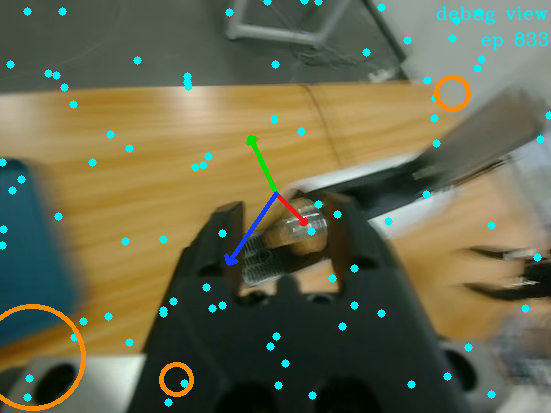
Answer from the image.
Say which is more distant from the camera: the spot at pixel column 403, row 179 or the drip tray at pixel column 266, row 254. the drip tray at pixel column 266, row 254
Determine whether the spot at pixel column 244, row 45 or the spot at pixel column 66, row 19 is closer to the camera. the spot at pixel column 66, row 19
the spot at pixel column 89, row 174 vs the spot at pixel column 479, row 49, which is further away the spot at pixel column 479, row 49
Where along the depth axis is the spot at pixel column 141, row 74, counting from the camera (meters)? approx. 1.26 m
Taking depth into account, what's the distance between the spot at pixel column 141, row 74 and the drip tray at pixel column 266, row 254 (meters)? approx. 1.34 m
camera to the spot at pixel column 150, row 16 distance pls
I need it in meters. approx. 1.39 m
